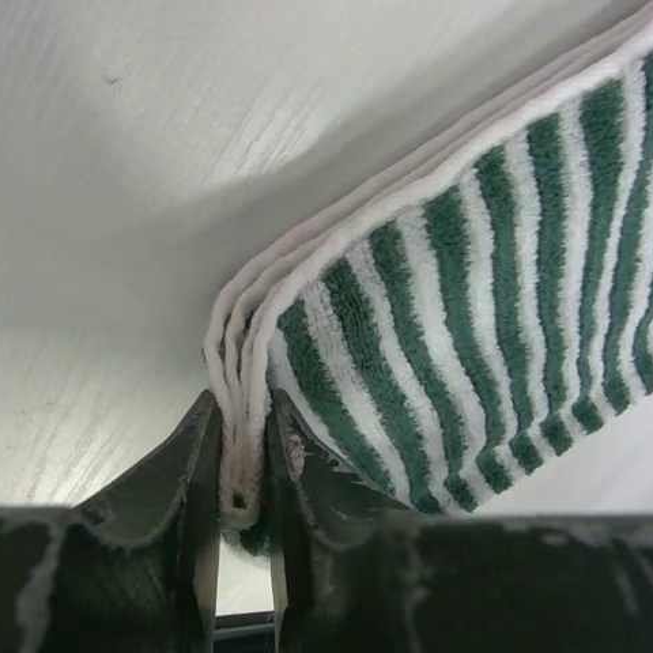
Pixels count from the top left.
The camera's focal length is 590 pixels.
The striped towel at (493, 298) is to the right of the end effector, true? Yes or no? Yes
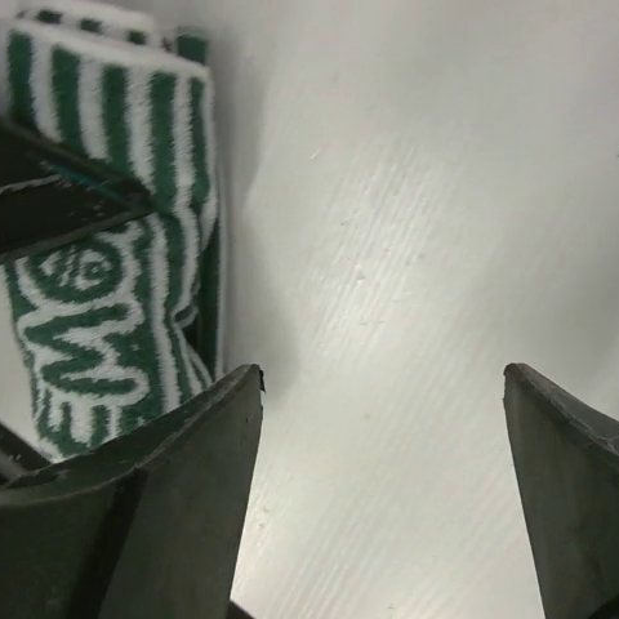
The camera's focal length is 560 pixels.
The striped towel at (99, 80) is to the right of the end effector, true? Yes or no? No
